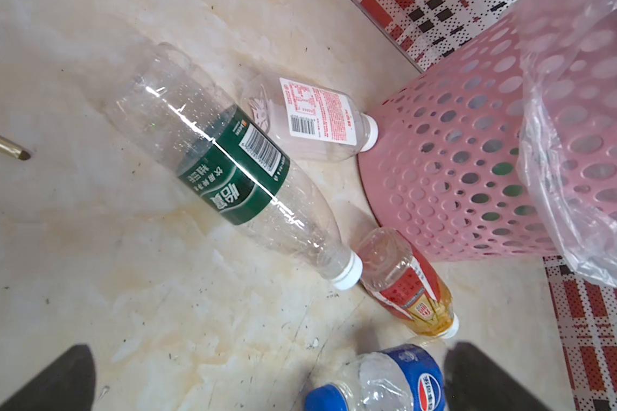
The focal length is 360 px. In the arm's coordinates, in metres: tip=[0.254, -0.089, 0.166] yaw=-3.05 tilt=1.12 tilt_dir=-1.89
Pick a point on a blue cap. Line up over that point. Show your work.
Blue cap: pixel (326, 410)
Where the gripper would land: (93, 367)
Gap right in the picture ≈ 0.154 m
Gap up in the picture ≈ -0.024 m
Picture right, in the arm's axes = (cos(yaw), sin(yaw)) = (cos(-3.05), sin(-3.05)) = (-0.996, -0.091)
Picture up, in the arm's axes = (-sin(yaw), cos(yaw)) = (0.091, -0.996)
Move = gap right × picture right + gap up × picture up = 0.154 × (-0.996, -0.091) + (-0.024) × (0.091, -0.996) = (-0.156, 0.010) m
Target = tip + move = (0.254, -0.089) + (-0.156, 0.010) = (0.098, -0.079) m
Distance to move = √((-0.156)² + 0.010²) = 0.156 m
Already lined up (within 0.02 m)? 0.156 ≥ 0.02, so no
